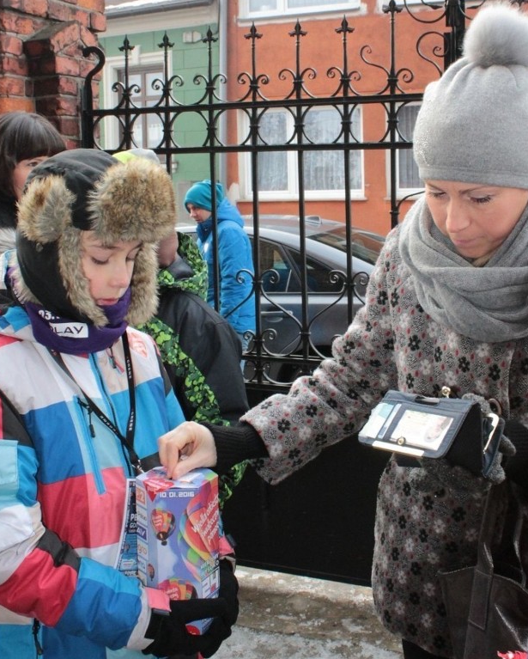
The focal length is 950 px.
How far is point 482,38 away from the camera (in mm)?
1788

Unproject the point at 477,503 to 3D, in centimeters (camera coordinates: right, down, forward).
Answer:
(43, 35, 191)

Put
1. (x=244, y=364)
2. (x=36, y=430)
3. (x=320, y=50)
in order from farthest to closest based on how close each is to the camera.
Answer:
(x=320, y=50) → (x=244, y=364) → (x=36, y=430)

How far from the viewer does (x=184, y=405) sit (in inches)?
109

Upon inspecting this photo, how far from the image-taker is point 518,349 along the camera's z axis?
1.84 m

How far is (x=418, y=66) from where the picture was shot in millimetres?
15450

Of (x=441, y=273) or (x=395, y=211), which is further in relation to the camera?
(x=395, y=211)

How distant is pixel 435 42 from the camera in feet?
47.9

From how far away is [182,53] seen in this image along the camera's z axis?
722 inches

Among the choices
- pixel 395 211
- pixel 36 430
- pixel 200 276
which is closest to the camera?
pixel 36 430

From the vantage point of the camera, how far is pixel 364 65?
49.9 ft

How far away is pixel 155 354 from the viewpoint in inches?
82.7

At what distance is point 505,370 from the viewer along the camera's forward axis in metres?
1.85

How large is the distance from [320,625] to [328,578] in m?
0.31

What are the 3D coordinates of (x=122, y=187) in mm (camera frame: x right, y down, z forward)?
(-270, -270, 1839)

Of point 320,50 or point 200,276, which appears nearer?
point 200,276

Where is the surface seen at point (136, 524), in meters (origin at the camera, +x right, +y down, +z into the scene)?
(-0.24, 0.37, 1.83)

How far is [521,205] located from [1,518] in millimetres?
1113

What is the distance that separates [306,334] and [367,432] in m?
2.17

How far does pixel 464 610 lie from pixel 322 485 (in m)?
2.21

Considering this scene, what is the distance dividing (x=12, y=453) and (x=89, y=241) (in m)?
0.42

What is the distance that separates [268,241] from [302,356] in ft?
6.53

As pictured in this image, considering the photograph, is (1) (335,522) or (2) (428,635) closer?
(2) (428,635)
